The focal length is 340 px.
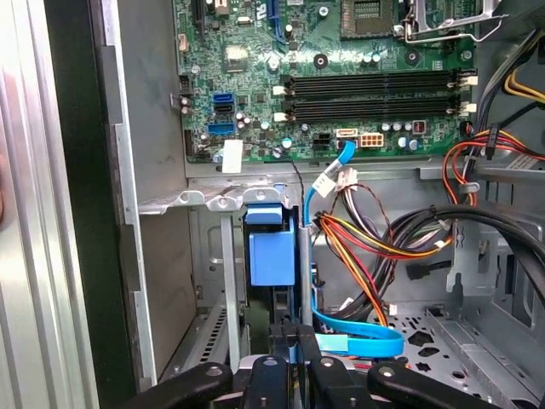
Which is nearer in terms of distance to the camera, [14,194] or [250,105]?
[250,105]

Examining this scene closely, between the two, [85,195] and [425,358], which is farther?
[425,358]

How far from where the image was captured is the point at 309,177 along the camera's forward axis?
1.003ft

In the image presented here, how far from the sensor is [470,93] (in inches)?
10.34

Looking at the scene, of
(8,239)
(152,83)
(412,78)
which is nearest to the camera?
(152,83)

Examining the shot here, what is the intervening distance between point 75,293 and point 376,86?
350mm

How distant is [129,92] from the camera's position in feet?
0.679

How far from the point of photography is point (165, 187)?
0.854 feet

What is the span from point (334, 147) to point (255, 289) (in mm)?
164

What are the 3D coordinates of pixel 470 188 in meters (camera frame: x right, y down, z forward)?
(0.153, -0.016, 0.259)

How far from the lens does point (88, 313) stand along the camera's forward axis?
5.99 inches

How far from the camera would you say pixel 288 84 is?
0.270m

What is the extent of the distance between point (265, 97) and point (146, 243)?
0.154 meters

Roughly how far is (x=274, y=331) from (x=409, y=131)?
211 millimetres

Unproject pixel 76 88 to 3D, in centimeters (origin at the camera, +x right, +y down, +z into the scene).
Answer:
(-8.1, -5.0, 13.7)

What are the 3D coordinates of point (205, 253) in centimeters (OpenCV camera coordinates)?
(-6.4, 4.3, 32.4)

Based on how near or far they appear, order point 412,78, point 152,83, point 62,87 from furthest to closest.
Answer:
point 412,78 > point 152,83 > point 62,87

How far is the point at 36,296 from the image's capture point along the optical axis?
0.344m

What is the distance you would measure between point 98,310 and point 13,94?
27.7cm

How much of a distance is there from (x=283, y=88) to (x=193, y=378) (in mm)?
223

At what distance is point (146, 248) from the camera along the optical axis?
8.51 inches

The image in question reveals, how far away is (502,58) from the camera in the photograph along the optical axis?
0.281 metres

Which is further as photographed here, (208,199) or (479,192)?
(479,192)
